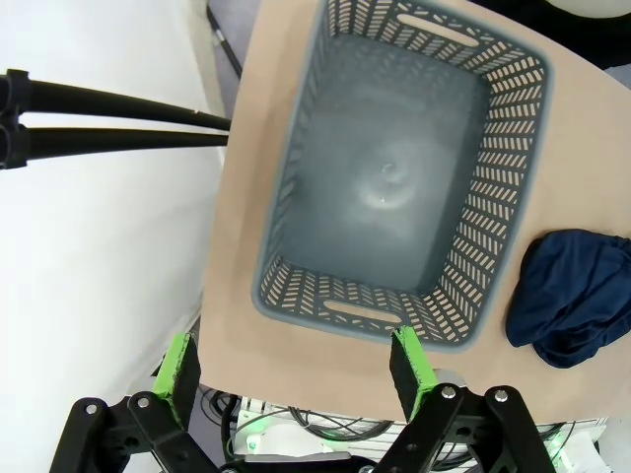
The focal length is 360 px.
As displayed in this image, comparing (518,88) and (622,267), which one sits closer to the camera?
(518,88)

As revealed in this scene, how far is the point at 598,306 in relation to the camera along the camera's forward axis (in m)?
0.393

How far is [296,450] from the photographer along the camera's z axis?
2.090 feet

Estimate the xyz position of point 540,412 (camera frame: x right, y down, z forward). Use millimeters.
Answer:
(410, 316, 506)

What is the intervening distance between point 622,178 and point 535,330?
27.7 cm

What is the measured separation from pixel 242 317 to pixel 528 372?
0.458 meters

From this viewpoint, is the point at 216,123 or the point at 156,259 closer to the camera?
the point at 216,123

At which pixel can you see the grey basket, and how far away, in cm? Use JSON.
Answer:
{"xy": [493, 197], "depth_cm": 34.3}

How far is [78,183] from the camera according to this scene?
52.2cm

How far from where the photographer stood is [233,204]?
1.377 ft

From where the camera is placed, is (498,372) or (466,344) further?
(498,372)

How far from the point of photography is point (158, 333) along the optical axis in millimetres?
754

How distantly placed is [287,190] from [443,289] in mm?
220

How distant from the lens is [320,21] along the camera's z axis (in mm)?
251

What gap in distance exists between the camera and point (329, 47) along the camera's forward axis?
14.42 inches

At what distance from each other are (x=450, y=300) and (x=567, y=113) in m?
0.304

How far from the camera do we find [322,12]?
0.814 ft

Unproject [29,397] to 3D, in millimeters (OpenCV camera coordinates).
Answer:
(-416, 230, 360)
